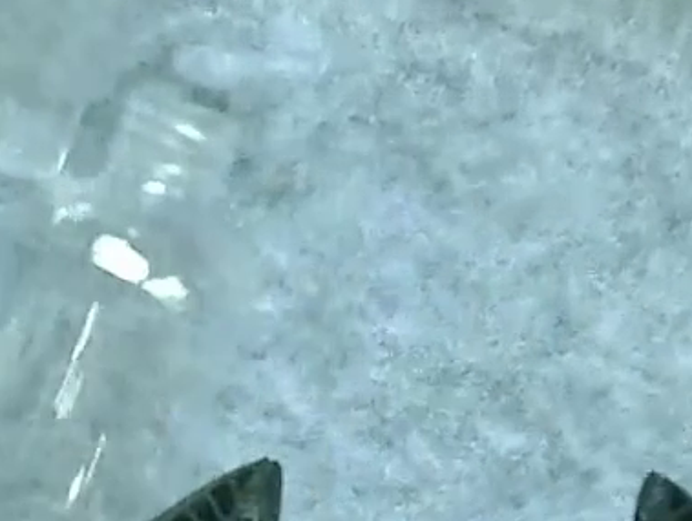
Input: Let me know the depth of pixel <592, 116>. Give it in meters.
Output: 0.151
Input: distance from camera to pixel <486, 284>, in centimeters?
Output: 15.5
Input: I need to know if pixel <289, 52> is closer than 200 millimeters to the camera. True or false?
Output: True
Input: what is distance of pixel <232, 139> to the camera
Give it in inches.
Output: 6.0
